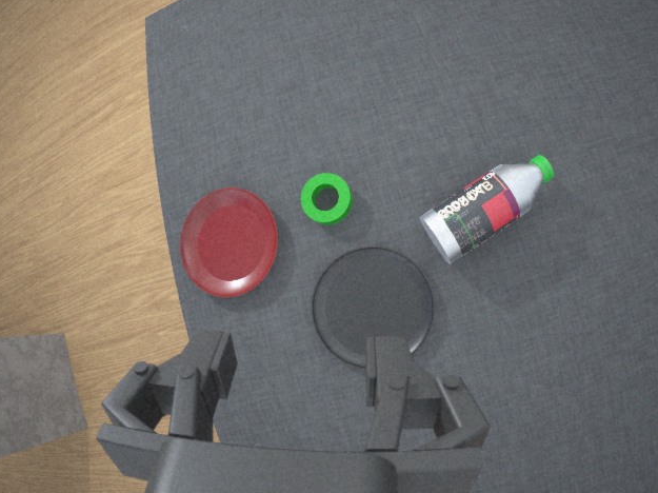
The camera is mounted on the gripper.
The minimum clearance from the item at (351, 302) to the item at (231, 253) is 6 centimeters.
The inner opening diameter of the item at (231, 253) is 13 centimeters.
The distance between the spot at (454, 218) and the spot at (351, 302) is 15 centimeters.
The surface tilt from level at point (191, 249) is 29°.
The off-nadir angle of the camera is 14°.
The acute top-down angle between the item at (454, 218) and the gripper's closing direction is 33°.
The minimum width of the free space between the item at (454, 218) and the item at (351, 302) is 3 centimeters.
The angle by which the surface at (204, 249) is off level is 0°.
